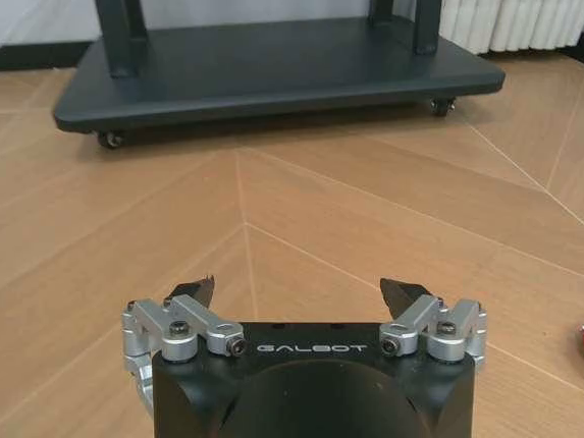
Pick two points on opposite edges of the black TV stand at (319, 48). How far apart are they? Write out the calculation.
Real size ≈ 69.2 cm
Edges: (91, 48), (460, 48)
Size in the image = 460 − 91 = 369 px
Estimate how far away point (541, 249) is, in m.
0.435
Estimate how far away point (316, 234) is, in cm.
45.9
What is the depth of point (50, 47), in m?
0.896
